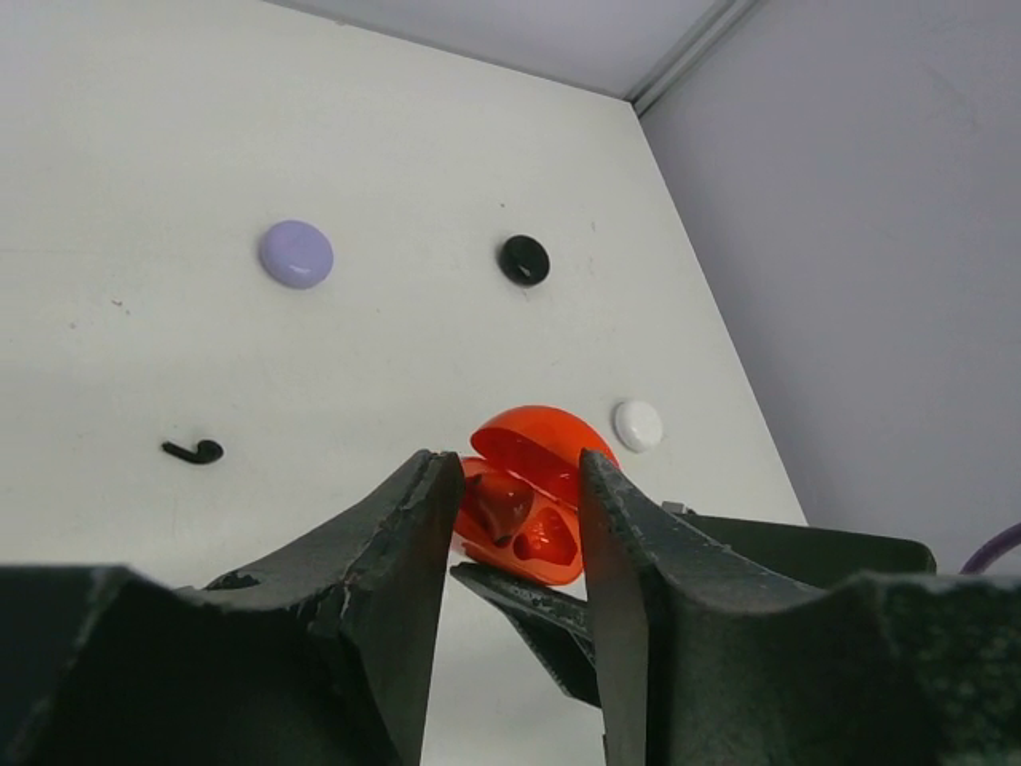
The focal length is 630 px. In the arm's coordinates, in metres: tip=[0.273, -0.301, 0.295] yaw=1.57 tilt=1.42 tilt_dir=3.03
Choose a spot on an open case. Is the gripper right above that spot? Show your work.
Open case: pixel (527, 487)
Going straight down, the gripper lands at: (494, 474)
Offset right in the image ≈ 0.009 m
Offset up in the image ≈ -0.001 m
Image right, in the arm's axes = (cos(yaw), sin(yaw)) = (cos(1.57), sin(1.57)) = (0.001, 1.000)
Image up, in the arm's axes = (-sin(yaw), cos(yaw)) = (-1.000, 0.001)
Move = offset right × image right + offset up × image up = 0.009 × (0.001, 1.000) + (-0.001) × (-1.000, 0.001) = (0.001, 0.009) m
New position = tip + move = (0.273, -0.301) + (0.001, 0.009) = (0.274, -0.292) m
Distance to move = √(0.001² + 0.009²) = 0.009 m
Lined up (within 0.02 m)? 0.009 < 0.02, so yes
